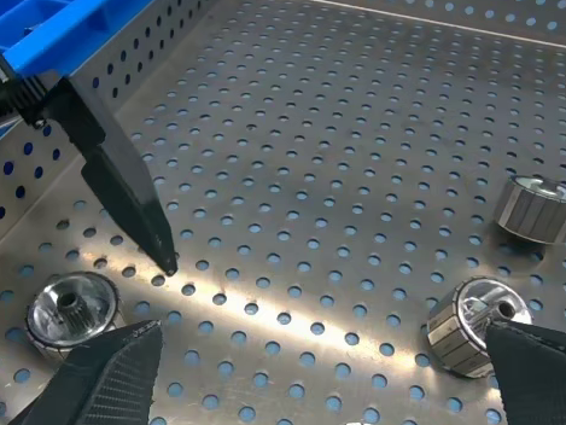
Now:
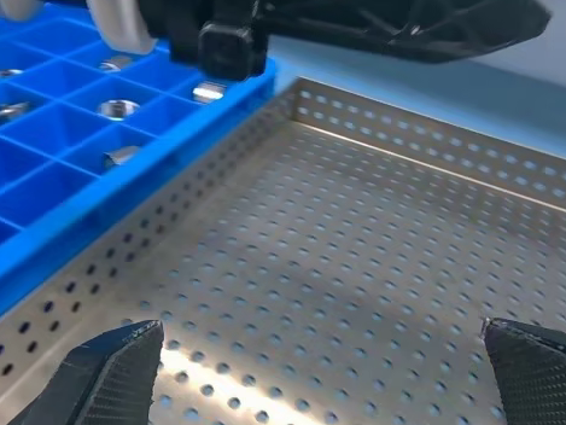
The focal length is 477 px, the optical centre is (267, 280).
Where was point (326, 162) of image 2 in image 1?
[277, 23]
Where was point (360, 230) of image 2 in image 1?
[320, 86]
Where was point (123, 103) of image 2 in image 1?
out of view
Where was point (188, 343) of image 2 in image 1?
hidden
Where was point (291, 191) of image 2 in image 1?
[242, 57]
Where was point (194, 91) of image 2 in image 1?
out of view
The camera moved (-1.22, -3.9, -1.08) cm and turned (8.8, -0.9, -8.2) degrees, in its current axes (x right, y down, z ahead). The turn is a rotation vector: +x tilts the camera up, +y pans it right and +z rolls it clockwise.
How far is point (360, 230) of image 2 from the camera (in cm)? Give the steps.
Same point in image 1: (320, 86)
Lens distortion: small
With the camera's turn undone = (320, 86) rotated by (-8.8, 0.9, 8.2) degrees = (346, 176)
Shift in y = 176 − 230 = -54 px
Pixels from centre = 176 − 280 = -104 px
Depth = (focal length × move down − pixels from centre × move ahead) ÷ shift = (477 × (-3.9) − (-104) × (-1.08)) ÷ (-54) = (-1860.3 − 112.32) ÷ (-54) = -1972.62 ÷ (-54) = 36.5 cm
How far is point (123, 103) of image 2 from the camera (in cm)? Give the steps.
Same point in image 1: out of view, so can't triangulate
Depth ≈ 38.5 cm
